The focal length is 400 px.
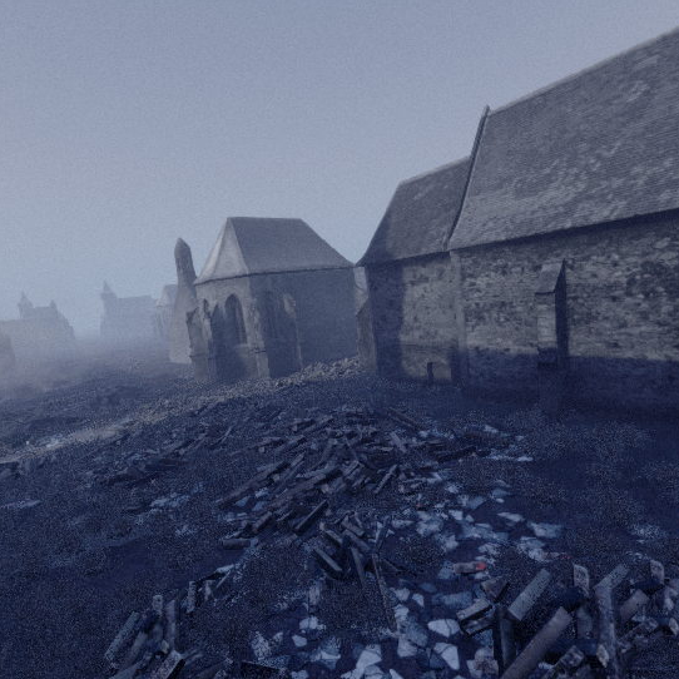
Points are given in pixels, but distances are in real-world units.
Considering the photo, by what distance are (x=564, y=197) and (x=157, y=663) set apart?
1741 cm

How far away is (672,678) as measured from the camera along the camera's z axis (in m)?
5.38

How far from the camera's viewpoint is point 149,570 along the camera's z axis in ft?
26.8

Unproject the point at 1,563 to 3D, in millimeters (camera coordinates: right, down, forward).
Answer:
(-7965, 5264, 9381)

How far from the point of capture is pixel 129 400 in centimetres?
2573

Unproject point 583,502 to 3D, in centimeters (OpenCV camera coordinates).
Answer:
(570, 383, 947)

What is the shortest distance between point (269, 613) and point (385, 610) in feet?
7.04

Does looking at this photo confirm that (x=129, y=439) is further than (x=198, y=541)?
Yes

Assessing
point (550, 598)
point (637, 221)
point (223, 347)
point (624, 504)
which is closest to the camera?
point (550, 598)

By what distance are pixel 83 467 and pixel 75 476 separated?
1.77 meters

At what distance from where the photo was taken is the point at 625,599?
20.4 feet

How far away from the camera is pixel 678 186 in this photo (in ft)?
39.5

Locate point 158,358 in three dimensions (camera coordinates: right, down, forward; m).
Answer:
(-23.79, 2.52, 52.32)

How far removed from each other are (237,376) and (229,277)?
23.1 feet

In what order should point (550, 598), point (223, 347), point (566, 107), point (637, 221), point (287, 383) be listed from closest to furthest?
point (550, 598) < point (637, 221) < point (566, 107) < point (287, 383) < point (223, 347)

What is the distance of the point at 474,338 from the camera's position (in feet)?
59.3

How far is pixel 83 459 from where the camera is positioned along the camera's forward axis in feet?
53.9

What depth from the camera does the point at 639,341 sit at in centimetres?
1340

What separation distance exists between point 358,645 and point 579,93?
65.4 ft

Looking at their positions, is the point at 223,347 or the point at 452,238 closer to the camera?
the point at 452,238

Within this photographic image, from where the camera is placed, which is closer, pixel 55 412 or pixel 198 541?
pixel 198 541

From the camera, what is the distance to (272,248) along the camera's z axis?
101 ft

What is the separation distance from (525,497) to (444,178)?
1724 cm
